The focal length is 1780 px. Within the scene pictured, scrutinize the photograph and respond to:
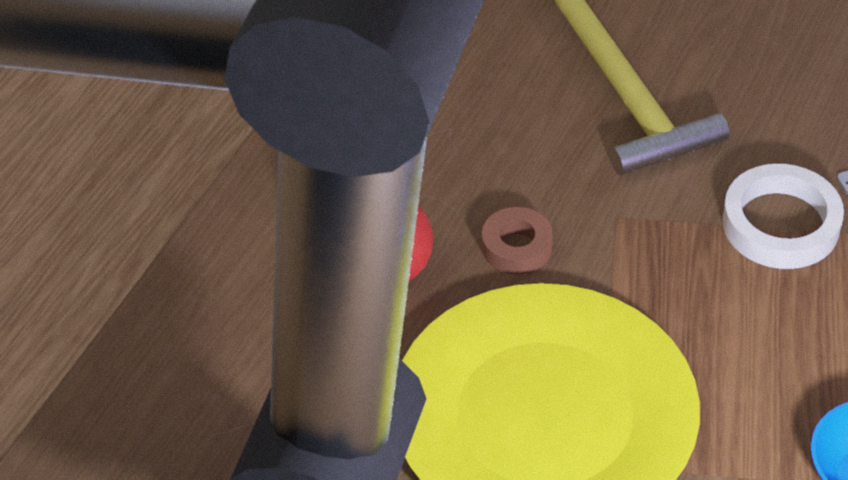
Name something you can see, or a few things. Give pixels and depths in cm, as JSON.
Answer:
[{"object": "hammer", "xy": [639, 101], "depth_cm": 167.0}, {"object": "plate", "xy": [550, 390], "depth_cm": 147.8}]

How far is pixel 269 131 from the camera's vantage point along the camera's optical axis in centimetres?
92.1

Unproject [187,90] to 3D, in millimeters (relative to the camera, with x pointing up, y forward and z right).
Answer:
(242, 2869, -382)

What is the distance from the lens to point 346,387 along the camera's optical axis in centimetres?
111.8

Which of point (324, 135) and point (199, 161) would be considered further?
point (199, 161)

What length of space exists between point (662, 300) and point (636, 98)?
0.23m

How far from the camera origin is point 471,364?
1.50 m

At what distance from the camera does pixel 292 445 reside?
1.18 m

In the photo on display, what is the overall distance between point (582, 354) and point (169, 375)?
0.35 metres

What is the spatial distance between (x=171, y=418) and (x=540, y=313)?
325mm

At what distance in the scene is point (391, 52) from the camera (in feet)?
2.80

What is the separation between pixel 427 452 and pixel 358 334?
375 mm

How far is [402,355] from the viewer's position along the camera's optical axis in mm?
1512

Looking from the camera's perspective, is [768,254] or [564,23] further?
[564,23]

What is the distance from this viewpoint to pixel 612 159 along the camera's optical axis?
5.390 ft

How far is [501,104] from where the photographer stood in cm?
170.5

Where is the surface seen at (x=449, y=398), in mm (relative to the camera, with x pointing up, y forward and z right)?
(-131, 1473, 21)
